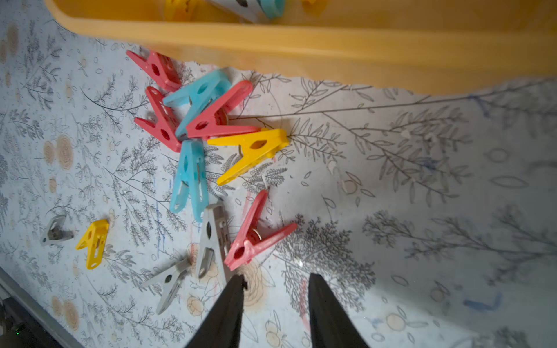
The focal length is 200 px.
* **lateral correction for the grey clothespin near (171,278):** left
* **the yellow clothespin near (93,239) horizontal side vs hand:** left
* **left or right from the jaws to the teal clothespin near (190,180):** left
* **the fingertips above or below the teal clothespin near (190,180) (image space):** below
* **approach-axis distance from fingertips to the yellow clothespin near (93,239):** 3 in
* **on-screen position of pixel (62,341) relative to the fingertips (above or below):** below
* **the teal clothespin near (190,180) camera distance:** 6 in
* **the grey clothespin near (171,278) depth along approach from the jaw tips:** 2 in
